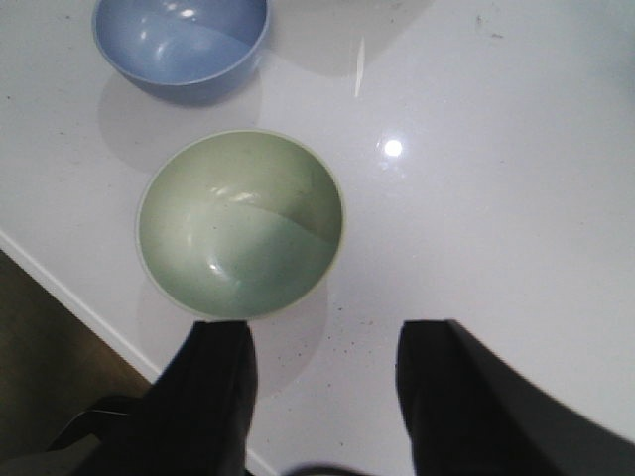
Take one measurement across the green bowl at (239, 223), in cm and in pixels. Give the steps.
True size ≈ 12.7 cm
Edge pixels: (138, 224), (341, 224)
Size in pixels = 341 - 138 = 203 px
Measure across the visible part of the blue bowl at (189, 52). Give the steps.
True size ≈ 11.7 cm
Edge pixels: (101, 52), (260, 52)
Size in pixels = 260 - 101 = 159 px
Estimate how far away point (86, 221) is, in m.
0.374
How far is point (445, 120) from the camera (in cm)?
40.7
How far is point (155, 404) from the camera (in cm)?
8.4
